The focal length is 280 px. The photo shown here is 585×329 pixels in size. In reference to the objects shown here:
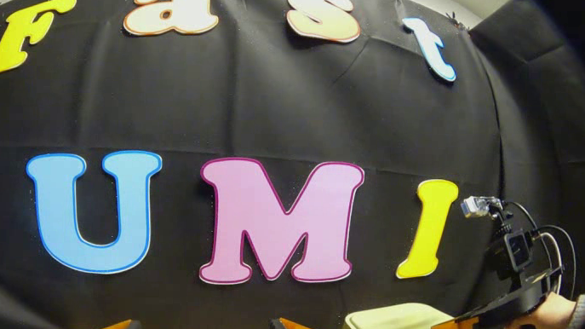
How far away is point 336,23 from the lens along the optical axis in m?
0.646

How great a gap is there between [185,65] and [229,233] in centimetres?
41.0

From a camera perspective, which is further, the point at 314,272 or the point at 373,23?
the point at 373,23

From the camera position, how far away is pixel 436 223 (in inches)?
24.92

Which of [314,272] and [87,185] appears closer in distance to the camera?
[87,185]

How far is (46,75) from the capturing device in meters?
0.412

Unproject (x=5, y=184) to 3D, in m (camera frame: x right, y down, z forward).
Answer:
(-0.636, 0.022, 0.361)

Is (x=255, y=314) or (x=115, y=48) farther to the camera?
(x=255, y=314)

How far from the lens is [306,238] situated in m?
0.560

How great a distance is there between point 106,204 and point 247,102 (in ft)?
1.244

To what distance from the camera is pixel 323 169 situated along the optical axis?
22.28 inches

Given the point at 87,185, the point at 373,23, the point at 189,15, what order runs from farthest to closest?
the point at 373,23
the point at 189,15
the point at 87,185

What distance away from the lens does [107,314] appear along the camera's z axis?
17.97 inches

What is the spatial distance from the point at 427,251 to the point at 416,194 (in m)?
0.166

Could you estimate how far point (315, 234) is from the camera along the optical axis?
0.566 m

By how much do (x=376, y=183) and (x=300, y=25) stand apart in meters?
0.458

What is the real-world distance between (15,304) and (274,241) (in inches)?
29.44

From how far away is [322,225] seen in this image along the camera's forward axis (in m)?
0.569

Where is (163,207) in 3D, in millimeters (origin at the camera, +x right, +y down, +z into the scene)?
(-254, 95, 488)

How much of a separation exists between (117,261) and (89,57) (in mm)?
537

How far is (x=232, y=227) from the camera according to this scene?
51.6 cm

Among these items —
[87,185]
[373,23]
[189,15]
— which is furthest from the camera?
[373,23]

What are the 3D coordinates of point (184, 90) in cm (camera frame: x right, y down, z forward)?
(-20.8, -17.8, 51.1)
